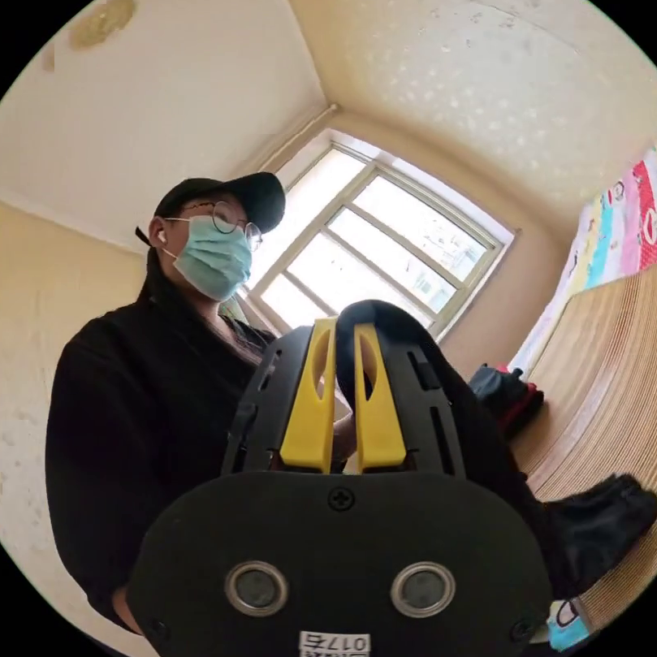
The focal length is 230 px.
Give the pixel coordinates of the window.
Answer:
(382, 249)

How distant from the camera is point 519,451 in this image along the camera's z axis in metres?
0.567

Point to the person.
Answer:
(153, 382)

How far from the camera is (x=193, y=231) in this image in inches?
11.87

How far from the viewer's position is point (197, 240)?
30.5 centimetres

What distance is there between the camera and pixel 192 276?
12.48 inches
